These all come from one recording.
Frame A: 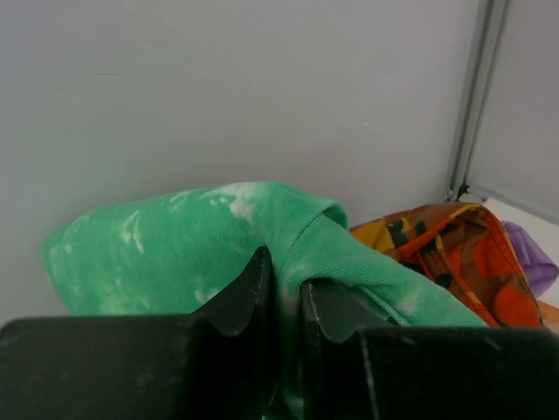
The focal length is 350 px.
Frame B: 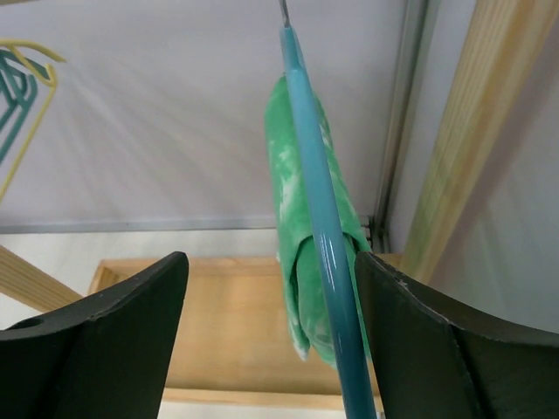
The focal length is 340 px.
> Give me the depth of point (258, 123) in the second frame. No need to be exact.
20 in
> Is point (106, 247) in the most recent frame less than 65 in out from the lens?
Yep
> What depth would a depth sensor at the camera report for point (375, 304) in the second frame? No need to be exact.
5 in
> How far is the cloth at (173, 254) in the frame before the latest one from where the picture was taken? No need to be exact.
7 in
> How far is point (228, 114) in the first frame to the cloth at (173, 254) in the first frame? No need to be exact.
5 in
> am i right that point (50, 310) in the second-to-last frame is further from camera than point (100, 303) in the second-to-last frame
Yep
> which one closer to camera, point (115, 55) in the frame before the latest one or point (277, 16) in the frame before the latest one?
Point (115, 55) in the frame before the latest one
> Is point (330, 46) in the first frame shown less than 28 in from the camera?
Yep
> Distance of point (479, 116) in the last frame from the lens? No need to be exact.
7 in
